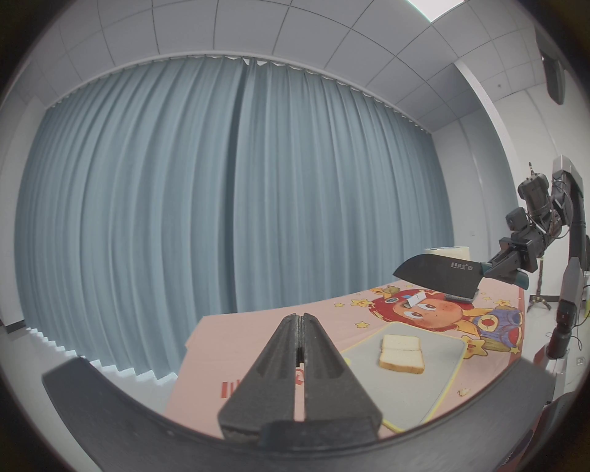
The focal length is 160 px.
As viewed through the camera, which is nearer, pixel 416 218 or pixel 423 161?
pixel 416 218

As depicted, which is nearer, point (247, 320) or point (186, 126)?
point (247, 320)

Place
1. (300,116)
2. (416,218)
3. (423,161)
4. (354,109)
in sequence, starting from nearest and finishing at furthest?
(300,116), (354,109), (416,218), (423,161)

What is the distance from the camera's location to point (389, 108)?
165.4 cm

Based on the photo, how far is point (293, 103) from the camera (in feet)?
3.845

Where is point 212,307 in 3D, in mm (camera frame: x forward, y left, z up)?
(865, 493, -436)

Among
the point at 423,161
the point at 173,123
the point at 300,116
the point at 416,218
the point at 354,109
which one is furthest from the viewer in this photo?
the point at 423,161

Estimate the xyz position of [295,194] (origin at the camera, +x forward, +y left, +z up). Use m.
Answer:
(1.089, -0.010, 0.283)

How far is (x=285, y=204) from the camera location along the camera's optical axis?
1.094m

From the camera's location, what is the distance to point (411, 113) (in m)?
1.731

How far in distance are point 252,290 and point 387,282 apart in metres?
1.208

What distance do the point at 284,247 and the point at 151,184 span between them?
3.272ft

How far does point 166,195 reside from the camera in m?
0.819

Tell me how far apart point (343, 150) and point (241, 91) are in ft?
3.349

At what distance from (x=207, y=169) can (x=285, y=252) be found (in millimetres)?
754

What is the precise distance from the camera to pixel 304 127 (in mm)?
1184

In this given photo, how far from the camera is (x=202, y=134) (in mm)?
900

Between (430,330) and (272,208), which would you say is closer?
(430,330)

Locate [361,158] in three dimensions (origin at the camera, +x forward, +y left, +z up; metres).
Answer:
(1.340, -0.634, 0.724)

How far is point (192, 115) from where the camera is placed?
0.881 metres

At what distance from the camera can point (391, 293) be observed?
57.4 centimetres

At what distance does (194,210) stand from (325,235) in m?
0.896

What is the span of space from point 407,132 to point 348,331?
265.4 centimetres
